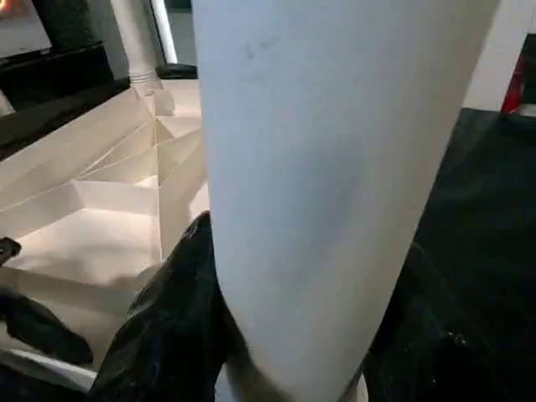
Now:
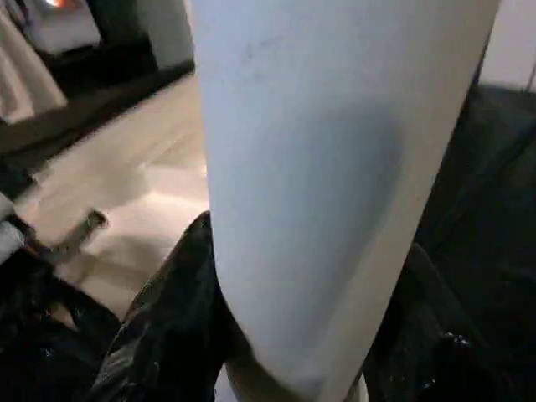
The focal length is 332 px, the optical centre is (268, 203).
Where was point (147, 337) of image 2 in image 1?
on the gripper
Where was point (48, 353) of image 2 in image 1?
out of view
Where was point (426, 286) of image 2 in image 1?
on the gripper
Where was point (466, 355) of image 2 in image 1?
on the gripper
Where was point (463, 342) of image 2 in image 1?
on the gripper
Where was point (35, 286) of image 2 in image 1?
out of view
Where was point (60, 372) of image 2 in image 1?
out of view
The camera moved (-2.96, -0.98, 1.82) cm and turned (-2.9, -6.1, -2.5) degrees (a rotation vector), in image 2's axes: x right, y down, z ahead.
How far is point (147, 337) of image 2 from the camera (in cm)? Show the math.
In image 1: it moves with the camera, so can't triangulate
Depth by eye ~ 5.5 cm
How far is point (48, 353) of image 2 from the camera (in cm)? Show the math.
In image 1: out of view, so can't triangulate
Depth by eye ~ 20.1 cm
